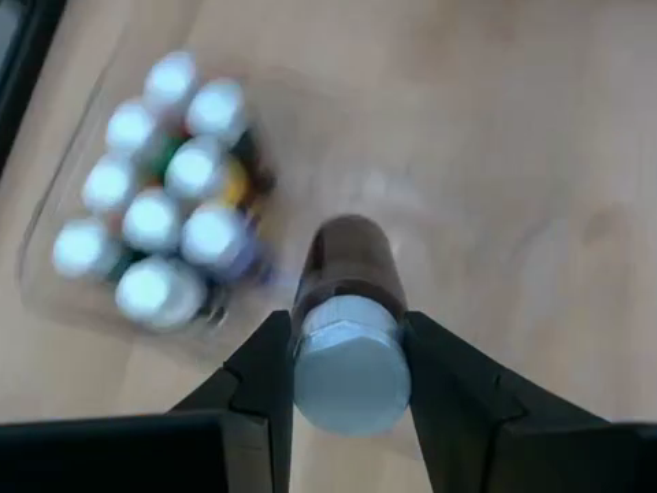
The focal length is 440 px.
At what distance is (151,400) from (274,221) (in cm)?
15.4

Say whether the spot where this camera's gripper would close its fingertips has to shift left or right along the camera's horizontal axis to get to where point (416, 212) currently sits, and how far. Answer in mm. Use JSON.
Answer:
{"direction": "right", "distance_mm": 57}

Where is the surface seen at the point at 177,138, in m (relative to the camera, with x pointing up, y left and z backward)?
(0.060, 0.085, -0.245)

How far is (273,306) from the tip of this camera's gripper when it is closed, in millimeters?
208

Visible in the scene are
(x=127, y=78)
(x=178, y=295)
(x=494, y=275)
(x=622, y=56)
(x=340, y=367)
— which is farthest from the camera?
(x=127, y=78)

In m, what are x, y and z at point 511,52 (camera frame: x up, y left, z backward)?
(0.148, -0.139, -0.345)

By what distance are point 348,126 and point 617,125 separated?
19.2cm

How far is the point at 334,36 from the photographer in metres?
0.363

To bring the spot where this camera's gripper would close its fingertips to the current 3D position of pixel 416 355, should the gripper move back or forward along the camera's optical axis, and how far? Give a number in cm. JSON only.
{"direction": "back", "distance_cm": 2.0}

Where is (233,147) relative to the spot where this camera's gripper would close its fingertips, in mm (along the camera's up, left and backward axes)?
(78, 61, -147)

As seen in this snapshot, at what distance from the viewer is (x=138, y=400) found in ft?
0.997

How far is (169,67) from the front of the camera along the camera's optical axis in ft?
0.812

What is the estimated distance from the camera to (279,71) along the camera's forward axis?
0.359 m

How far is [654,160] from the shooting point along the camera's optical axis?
31.5 cm

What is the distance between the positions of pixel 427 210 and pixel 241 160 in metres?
0.136

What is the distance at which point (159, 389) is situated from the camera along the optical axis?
0.305 m

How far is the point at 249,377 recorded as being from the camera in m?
0.071

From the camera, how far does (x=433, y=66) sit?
1.142 feet

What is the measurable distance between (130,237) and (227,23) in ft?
0.781

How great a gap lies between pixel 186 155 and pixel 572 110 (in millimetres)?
275

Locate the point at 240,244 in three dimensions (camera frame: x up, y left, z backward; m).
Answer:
(0.001, 0.046, -0.229)

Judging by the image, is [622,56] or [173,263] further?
[622,56]

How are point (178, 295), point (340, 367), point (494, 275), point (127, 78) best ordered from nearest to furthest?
point (340, 367) → point (178, 295) → point (494, 275) → point (127, 78)

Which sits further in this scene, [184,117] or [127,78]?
[127,78]

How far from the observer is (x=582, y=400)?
0.922ft

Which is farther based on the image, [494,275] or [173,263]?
[494,275]

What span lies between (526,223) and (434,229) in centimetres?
6.2
